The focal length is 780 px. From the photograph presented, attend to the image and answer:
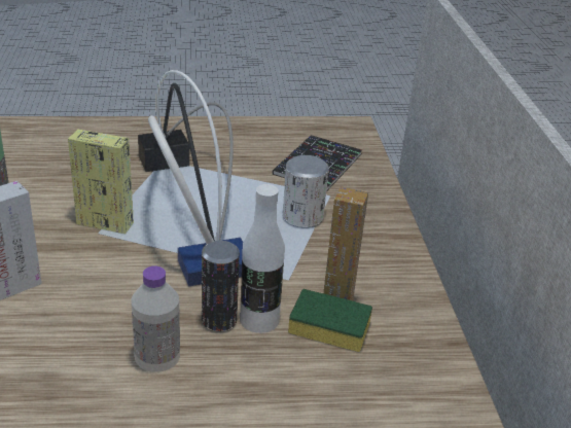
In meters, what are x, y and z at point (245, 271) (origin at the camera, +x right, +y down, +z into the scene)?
(-0.057, 0.081, 1.107)

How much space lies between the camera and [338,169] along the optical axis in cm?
154.8

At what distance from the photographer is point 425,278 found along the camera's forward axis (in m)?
1.292

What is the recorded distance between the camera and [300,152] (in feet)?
5.230

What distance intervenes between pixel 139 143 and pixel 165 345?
0.585 meters

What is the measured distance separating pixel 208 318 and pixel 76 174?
35.8 centimetres

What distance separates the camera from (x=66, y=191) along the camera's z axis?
1438 mm

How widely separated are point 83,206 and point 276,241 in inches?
16.44

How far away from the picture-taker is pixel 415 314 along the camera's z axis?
1216 mm

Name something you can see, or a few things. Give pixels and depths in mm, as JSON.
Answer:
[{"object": "bottle", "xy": [155, 322], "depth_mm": 1025}, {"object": "can", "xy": [219, 285], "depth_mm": 1098}, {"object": "box", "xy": [1, 241], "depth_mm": 1126}]

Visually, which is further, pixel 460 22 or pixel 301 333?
pixel 460 22

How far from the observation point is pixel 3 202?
3.602 feet

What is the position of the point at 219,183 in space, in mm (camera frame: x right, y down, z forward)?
(-102, -47, 1209)

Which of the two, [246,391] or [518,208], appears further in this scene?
[518,208]

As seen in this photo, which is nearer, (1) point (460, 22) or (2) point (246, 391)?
(2) point (246, 391)

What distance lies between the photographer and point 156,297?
101.8 centimetres

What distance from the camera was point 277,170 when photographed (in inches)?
60.26

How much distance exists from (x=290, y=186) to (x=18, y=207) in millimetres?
462
